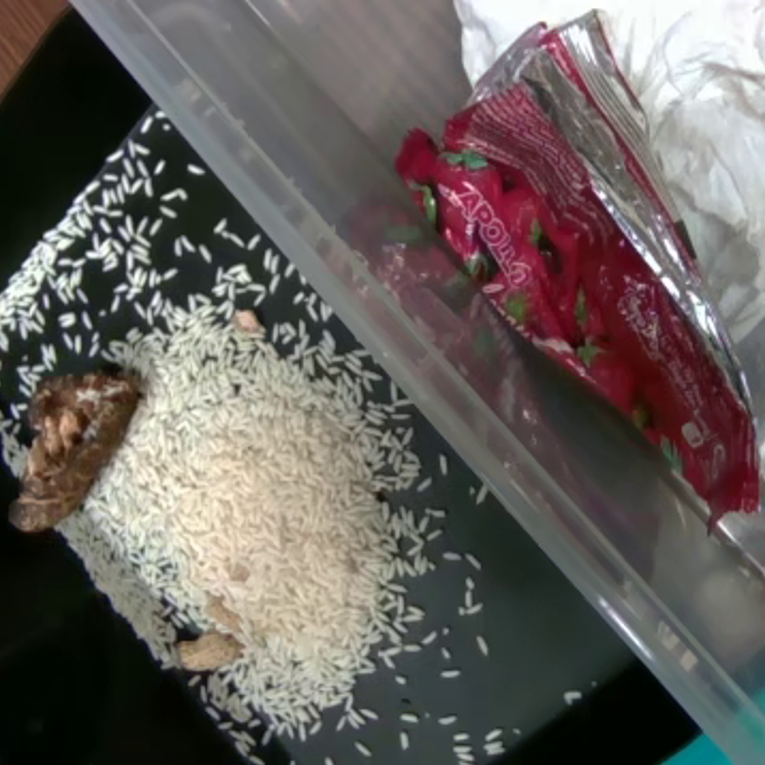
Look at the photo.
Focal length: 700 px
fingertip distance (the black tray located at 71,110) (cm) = 22.1
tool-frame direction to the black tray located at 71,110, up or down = up
